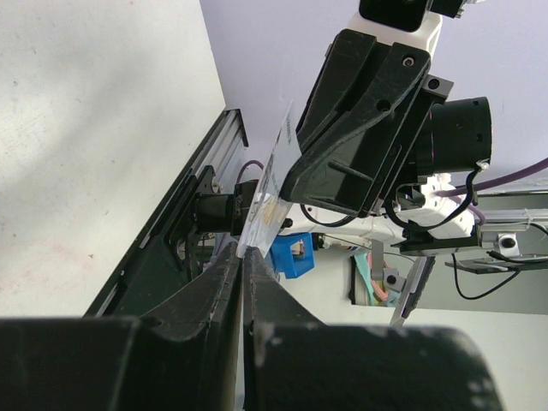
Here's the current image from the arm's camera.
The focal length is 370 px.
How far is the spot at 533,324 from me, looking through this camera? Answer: The depth is 2.275 m.
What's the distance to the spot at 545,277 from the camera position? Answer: Close to 2.438 m.
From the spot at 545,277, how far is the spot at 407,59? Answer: They're about 2.836 m apart.
